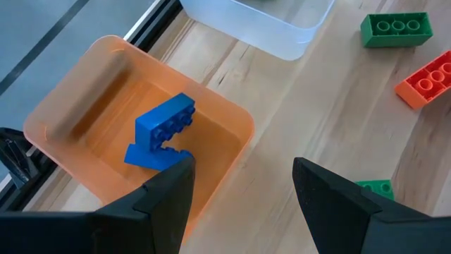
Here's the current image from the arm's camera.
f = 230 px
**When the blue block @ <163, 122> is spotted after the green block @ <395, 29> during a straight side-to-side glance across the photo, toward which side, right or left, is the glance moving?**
left

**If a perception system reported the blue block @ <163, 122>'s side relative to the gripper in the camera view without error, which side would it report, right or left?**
left

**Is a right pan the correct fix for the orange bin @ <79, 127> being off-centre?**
no

